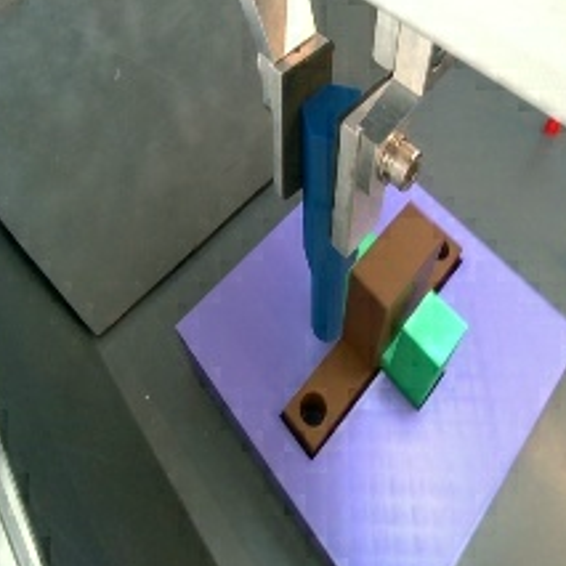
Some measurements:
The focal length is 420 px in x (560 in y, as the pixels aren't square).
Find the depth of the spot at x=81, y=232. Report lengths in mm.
371 mm
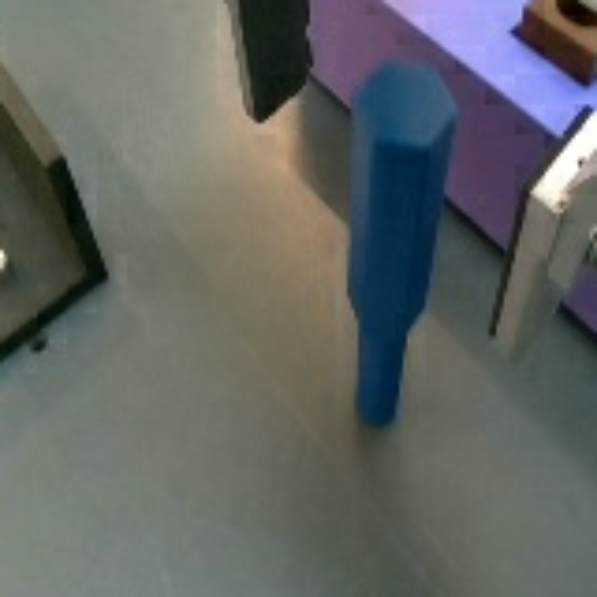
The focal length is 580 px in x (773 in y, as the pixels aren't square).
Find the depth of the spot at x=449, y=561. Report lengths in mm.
176 mm
